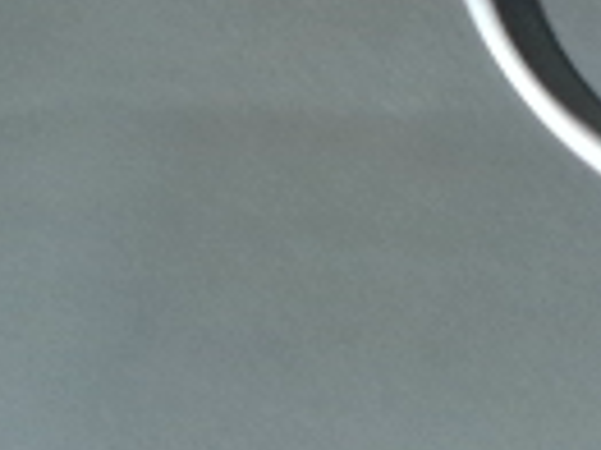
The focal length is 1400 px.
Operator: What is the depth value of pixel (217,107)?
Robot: about 498mm
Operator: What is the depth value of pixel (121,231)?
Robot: about 497mm
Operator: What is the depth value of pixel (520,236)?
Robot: about 450mm
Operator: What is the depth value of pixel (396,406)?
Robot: about 447mm
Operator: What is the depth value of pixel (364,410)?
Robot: about 450mm
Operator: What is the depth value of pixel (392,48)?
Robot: about 486mm
